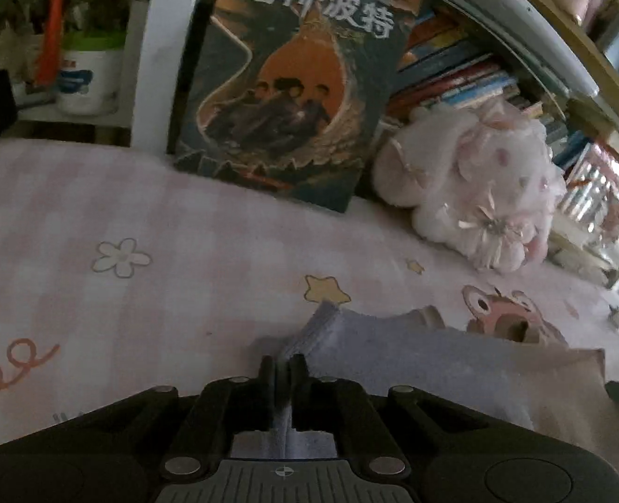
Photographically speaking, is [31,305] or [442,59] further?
[442,59]

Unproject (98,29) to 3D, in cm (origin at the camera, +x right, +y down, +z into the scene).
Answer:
(-26.1, -29.4, 31.9)

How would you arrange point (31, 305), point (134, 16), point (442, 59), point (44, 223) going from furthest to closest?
point (442, 59)
point (134, 16)
point (44, 223)
point (31, 305)

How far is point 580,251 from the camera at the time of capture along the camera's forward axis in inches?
19.96

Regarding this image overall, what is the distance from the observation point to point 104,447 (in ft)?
0.179

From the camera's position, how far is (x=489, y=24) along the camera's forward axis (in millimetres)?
295

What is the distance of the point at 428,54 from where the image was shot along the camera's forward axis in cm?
35.9

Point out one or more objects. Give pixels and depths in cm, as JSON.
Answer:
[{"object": "garment", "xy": [425, 368], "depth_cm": 19.1}]

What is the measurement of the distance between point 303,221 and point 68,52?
1.059ft

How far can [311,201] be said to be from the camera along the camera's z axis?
310 millimetres

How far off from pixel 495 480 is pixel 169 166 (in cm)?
32.0

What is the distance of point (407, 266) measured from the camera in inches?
11.82

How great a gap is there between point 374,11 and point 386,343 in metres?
0.259

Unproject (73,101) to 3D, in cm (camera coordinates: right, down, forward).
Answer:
(-26.3, -17.8, 30.3)

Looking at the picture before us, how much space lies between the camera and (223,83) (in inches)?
10.38

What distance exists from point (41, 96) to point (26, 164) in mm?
155

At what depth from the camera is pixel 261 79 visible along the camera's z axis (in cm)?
26.3

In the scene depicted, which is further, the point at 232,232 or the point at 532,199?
the point at 532,199
